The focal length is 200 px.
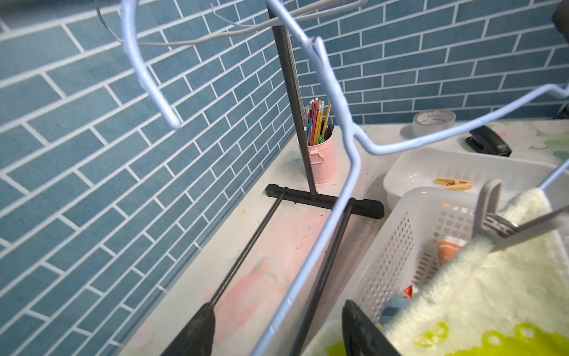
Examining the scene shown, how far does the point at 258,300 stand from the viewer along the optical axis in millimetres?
379

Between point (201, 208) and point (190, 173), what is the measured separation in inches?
3.71

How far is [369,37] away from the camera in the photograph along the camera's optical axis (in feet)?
1.94

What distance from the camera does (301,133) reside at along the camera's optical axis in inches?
15.36

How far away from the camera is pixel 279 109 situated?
769 mm

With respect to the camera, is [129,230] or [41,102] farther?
[129,230]

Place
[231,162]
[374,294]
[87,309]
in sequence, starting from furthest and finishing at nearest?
[231,162] → [87,309] → [374,294]

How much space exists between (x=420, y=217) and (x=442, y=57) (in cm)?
49.5

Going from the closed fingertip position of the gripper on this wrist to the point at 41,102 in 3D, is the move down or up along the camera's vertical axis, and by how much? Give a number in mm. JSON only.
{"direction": "up", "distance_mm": 171}

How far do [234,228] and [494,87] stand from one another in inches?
30.47

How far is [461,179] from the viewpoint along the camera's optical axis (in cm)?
41.9

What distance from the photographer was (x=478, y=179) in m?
0.40

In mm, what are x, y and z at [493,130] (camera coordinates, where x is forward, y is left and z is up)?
(511, -553, 145)

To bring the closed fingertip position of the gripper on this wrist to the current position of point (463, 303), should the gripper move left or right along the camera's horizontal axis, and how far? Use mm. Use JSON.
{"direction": "right", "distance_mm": 140}

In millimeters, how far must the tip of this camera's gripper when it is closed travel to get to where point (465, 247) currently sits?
151

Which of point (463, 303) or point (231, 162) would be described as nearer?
point (463, 303)

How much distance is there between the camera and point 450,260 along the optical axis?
0.15 m

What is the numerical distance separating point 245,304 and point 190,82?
0.47 meters

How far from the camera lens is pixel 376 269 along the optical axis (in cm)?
27.0

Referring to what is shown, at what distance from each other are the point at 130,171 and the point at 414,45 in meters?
0.77

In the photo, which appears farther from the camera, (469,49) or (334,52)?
(334,52)

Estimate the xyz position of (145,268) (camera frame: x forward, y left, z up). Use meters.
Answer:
(0.434, 0.288, -0.158)

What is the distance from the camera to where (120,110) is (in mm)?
364

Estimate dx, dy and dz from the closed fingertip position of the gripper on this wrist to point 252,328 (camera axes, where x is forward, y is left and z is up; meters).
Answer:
(0.253, 0.046, -0.174)

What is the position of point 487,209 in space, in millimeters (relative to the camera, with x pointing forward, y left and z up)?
(145, -152, -13)

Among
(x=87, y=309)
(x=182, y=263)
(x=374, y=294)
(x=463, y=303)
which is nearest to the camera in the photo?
(x=463, y=303)

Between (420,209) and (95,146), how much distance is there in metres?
0.54
